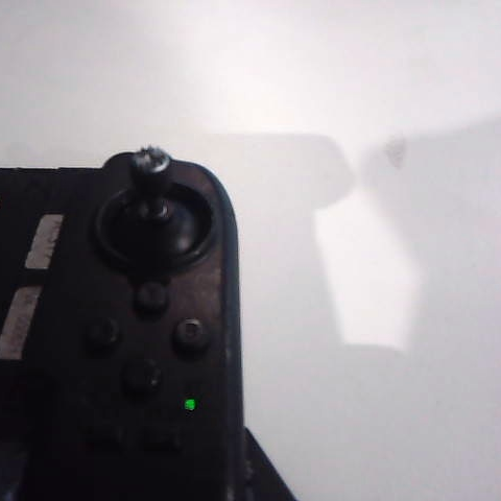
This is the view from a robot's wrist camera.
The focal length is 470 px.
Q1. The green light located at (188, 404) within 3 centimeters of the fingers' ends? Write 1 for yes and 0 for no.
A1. 1

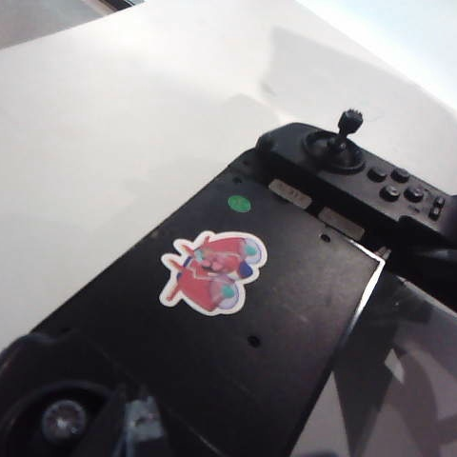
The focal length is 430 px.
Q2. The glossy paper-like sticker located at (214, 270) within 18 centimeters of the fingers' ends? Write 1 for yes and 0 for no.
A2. 1

